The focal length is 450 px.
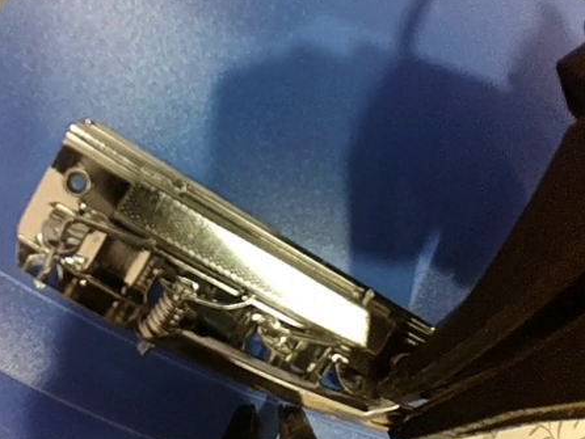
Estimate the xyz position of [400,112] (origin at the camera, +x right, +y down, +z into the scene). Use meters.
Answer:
(0.029, -0.028, 0.112)

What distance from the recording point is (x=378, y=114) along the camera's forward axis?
11.0 centimetres

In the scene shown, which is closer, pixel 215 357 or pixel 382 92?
pixel 215 357

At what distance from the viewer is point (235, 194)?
96 millimetres

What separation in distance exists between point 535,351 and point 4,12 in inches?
5.10

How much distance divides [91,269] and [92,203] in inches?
0.51

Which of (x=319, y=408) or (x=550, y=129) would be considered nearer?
(x=319, y=408)

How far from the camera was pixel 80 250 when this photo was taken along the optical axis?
0.266 feet

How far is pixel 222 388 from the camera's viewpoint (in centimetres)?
9.6

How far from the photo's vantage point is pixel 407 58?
0.114 m

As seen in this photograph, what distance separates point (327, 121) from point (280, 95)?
13 millimetres

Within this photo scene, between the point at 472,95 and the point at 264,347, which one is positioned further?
the point at 472,95

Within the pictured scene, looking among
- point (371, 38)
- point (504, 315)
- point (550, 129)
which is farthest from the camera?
point (550, 129)

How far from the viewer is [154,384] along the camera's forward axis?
9.0cm

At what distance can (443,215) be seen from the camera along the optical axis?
0.382 ft

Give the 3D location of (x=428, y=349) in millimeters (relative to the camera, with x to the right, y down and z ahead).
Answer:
(30, 28, 92)

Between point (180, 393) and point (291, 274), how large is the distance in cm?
3.7

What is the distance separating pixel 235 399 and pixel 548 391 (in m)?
0.066

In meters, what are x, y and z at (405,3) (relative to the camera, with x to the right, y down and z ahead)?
(0.033, -0.061, 0.115)

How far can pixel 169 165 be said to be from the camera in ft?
0.295

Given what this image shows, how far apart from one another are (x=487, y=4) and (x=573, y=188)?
8.5 centimetres

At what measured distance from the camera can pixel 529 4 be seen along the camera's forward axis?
0.134m

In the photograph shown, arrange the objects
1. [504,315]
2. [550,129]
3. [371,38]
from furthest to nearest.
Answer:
1. [550,129]
2. [371,38]
3. [504,315]
